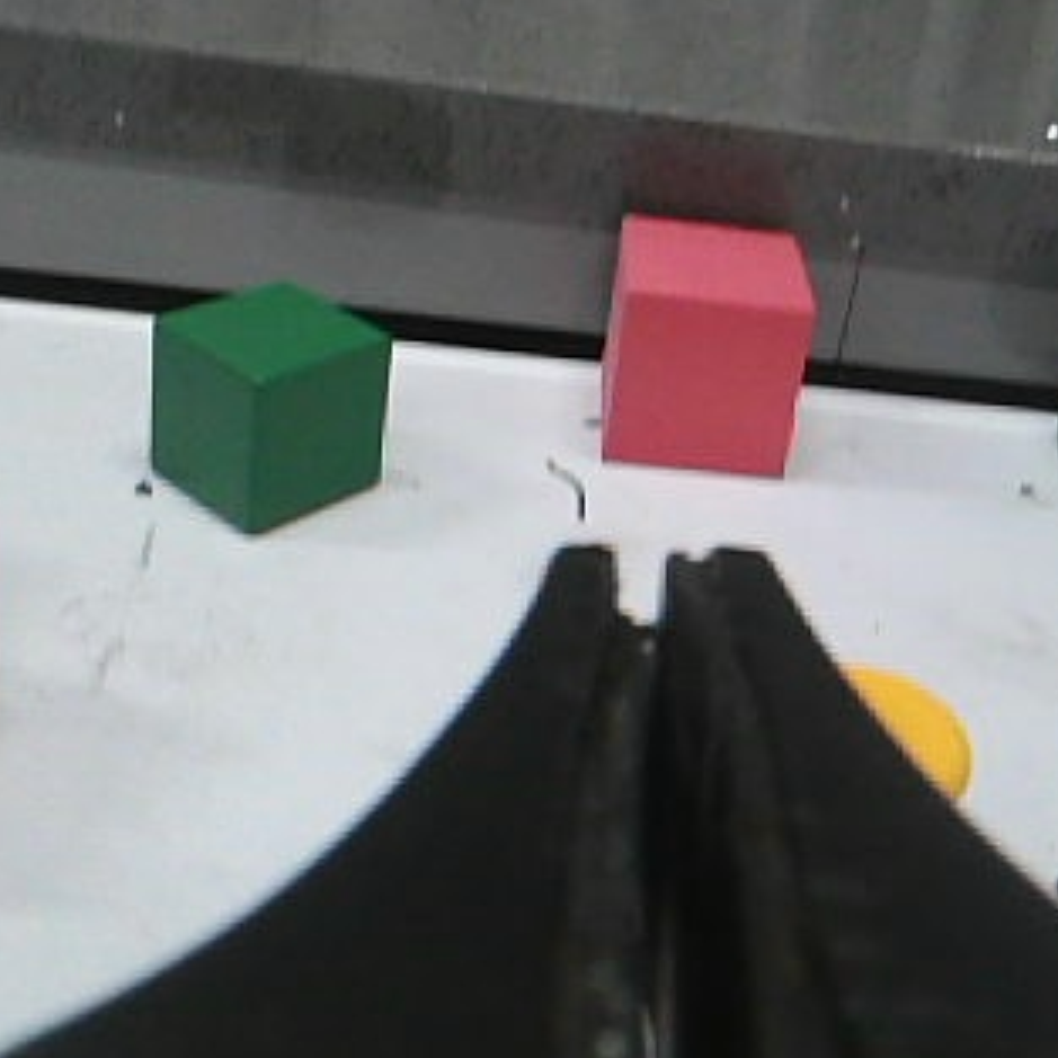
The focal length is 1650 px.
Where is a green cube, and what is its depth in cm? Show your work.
Location: (265, 380)
Edges: (272, 285), (272, 525)
Apparent span = 525 − 285 = 240 px
Physical span ≈ 7.1 cm
Depth = focal length × physical span ÷ apparent span = 1650 × 7.1 ÷ 240 = 48.8 cm
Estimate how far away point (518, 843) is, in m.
0.078
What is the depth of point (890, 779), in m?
0.087
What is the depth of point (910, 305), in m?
0.599
